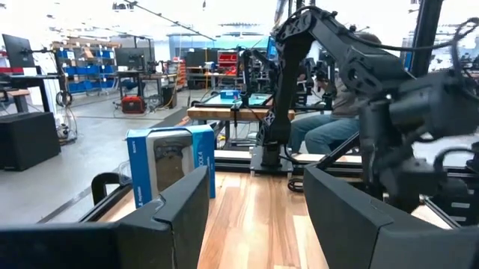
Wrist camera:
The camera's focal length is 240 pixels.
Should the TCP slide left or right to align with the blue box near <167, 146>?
Left

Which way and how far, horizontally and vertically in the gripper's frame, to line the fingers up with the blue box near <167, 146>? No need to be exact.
Left: 0.17 m; down: 0.14 m

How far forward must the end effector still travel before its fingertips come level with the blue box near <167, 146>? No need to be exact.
Approximately 0.39 m

